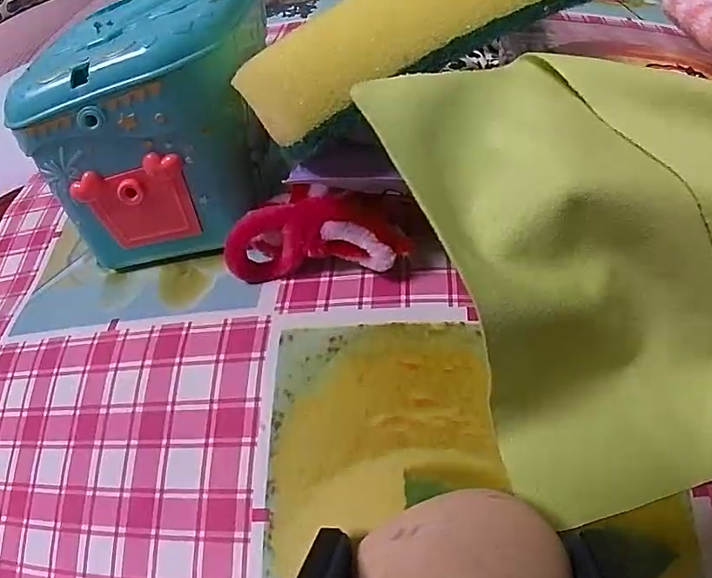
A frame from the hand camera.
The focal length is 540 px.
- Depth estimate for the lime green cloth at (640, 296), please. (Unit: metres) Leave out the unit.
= 0.111
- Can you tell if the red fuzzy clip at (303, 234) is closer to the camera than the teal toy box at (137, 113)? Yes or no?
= No.
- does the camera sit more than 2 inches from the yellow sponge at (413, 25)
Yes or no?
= Yes.
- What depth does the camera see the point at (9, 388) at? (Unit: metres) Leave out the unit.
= 0.169
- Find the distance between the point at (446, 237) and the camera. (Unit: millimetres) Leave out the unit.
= 98
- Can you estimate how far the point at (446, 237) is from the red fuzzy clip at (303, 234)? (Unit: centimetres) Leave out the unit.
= 7.5
